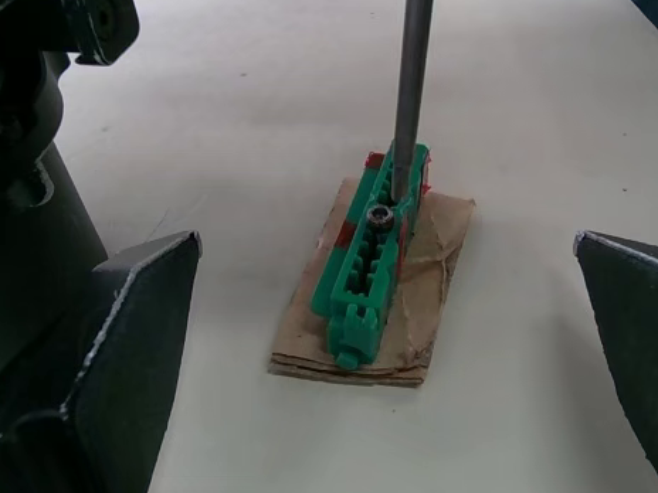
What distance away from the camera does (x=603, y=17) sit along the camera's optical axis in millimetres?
179

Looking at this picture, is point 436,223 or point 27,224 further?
point 436,223

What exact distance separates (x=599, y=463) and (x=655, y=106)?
10.2 cm

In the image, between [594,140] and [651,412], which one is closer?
[651,412]

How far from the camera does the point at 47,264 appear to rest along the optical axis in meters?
0.094

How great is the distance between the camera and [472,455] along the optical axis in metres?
0.086

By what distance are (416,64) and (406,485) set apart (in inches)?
2.48

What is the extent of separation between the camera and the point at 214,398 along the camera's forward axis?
0.095 m

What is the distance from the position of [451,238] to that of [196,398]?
58 mm

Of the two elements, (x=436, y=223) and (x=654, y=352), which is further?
(x=436, y=223)

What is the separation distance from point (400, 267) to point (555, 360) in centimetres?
3.2

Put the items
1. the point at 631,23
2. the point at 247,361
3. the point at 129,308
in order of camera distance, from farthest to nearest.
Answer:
the point at 631,23
the point at 247,361
the point at 129,308

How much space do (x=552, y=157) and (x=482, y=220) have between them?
28mm

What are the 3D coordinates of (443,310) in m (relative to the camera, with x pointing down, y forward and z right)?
(0.012, 0.103, 0.021)

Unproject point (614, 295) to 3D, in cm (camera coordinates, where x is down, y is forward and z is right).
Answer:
(0.8, 8.4, 4.4)

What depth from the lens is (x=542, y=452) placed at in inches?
3.35

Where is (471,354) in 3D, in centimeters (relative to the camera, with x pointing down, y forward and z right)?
(1.9, 9.7, 2.5)

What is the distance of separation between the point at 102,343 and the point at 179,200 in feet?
0.224

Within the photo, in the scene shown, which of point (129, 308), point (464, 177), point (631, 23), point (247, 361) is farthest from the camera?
point (631, 23)

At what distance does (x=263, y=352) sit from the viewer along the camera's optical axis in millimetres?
101

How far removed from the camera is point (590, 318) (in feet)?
0.329

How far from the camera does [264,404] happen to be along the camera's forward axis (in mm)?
94

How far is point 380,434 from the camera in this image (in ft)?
0.292
